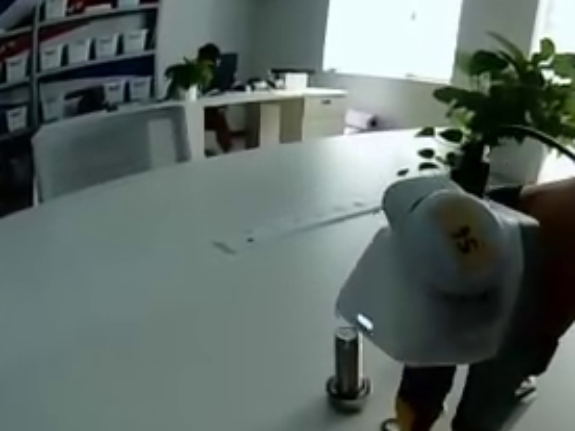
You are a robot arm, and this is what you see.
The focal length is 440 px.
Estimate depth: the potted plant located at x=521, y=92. It's roughly 86.7 cm from the lens.
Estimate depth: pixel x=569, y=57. It's roughly 80.9 cm from the lens.
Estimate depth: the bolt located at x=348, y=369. It's roughly 30.3 cm from the lens.
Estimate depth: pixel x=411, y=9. It's roughly 351.7 cm from the lens.
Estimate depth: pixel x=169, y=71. It's roughly 346.5 cm from the lens.
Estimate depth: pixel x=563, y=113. It's roughly 84.8 cm from the lens.
